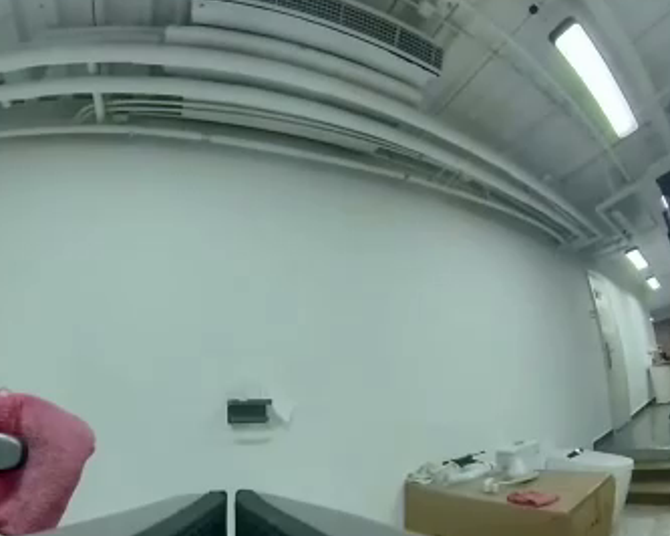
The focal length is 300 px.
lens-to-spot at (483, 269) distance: 2.40 m
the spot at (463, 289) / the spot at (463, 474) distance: 1.20 m
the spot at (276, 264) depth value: 1.49 m
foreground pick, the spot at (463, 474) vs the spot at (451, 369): the spot at (463, 474)
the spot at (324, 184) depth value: 1.92 m
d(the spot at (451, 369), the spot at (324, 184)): 1.31 m
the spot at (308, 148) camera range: 1.92 m
